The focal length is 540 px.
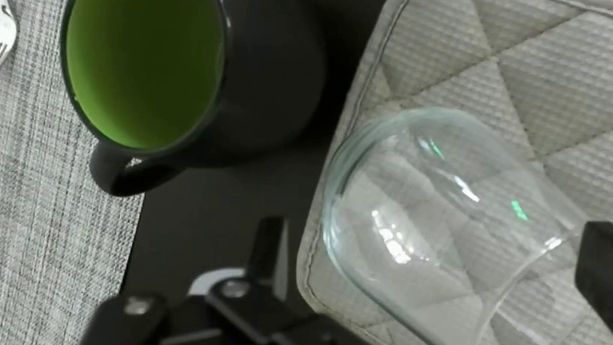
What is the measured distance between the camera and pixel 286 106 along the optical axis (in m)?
0.247

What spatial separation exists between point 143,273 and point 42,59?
6.68 inches

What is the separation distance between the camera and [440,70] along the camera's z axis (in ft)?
0.897

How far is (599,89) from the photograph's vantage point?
24.2 centimetres

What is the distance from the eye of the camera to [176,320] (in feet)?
0.371

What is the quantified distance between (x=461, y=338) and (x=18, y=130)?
346 millimetres

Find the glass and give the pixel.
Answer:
(433, 206)

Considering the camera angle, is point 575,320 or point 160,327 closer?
point 160,327

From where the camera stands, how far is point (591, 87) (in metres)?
0.243

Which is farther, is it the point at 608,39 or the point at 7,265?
the point at 7,265

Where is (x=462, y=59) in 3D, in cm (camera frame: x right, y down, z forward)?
(7.8, -5.6, 26.8)

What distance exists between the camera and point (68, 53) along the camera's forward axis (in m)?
0.241

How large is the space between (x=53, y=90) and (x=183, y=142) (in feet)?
0.745

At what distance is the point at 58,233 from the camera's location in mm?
408

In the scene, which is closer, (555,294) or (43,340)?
(555,294)

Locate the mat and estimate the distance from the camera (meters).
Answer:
[591, 87], 0.243 meters

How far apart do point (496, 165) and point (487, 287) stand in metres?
0.059

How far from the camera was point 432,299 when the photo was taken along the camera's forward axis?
269mm

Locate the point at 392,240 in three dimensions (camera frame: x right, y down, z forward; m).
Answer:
(0.044, 0.035, 0.273)
